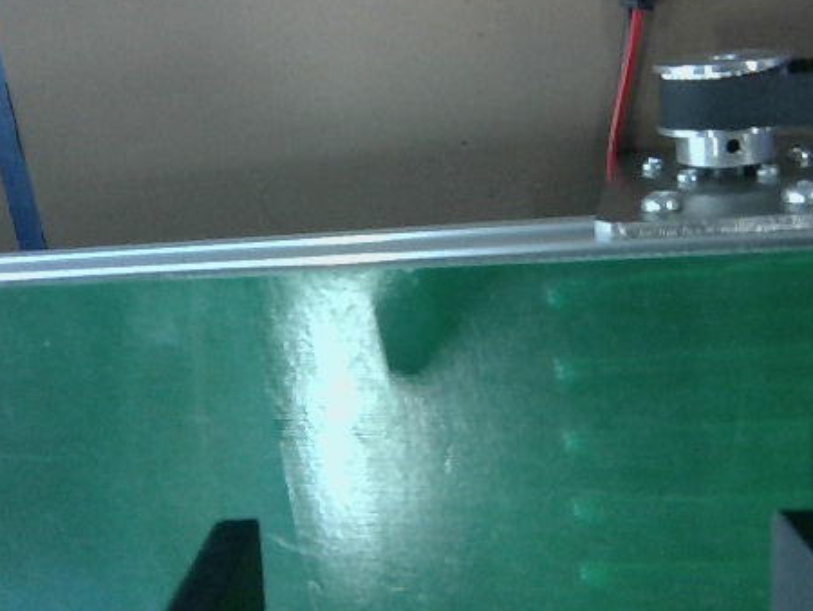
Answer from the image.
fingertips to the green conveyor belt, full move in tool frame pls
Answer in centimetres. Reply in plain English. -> The move is 0.5 centimeters right, 1.3 centimeters up and 0.4 centimeters forward.
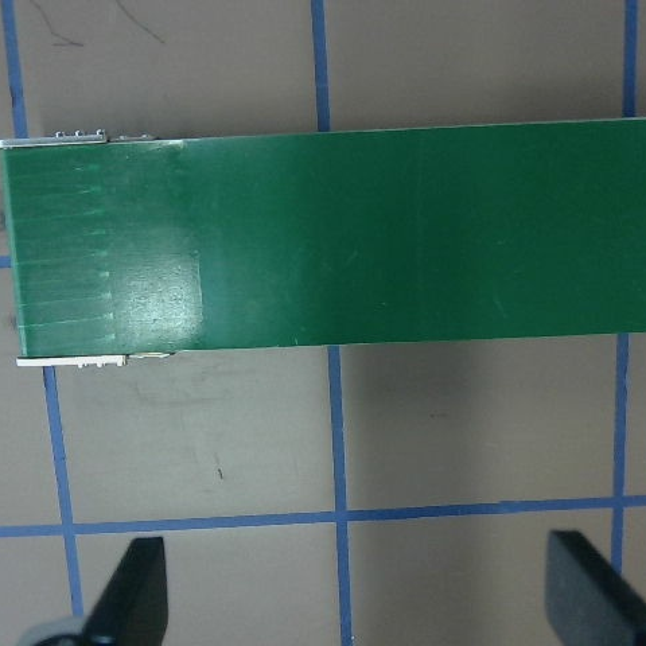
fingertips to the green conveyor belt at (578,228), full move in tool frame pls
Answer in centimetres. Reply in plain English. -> The move is 18.0 centimeters right, 9.6 centimeters up and 28.6 centimeters forward.
